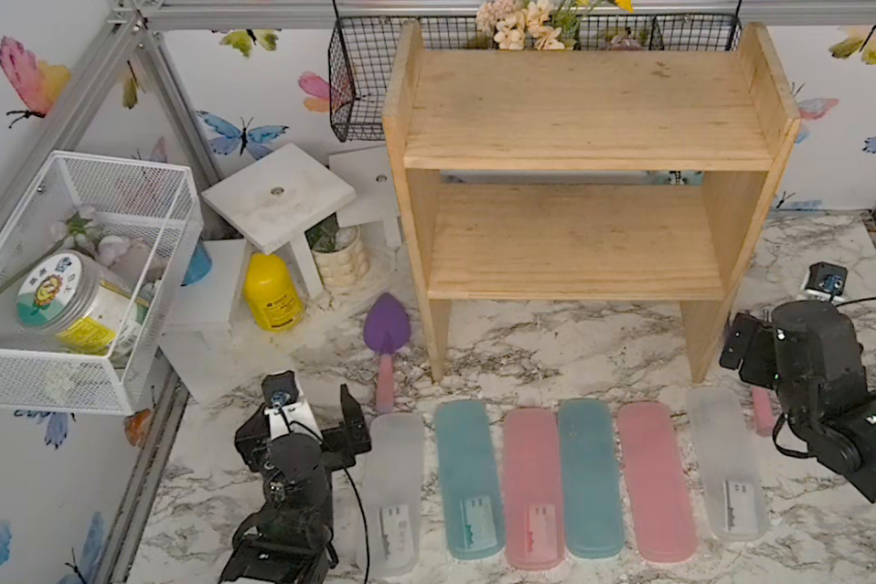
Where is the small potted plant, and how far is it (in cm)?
(339, 252), 106.7 cm
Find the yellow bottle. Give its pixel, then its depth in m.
(272, 293), 0.994 m
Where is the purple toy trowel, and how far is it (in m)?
(388, 328), 1.088 m
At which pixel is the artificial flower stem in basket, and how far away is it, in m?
(104, 248), 0.768 m
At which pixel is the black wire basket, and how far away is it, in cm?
(357, 56), 98.6 cm
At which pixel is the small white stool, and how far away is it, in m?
(275, 201), 0.942 m
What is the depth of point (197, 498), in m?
0.911
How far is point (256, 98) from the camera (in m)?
1.085
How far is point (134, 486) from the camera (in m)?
0.973
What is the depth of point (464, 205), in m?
0.957
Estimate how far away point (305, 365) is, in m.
1.041
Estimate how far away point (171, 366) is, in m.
1.026
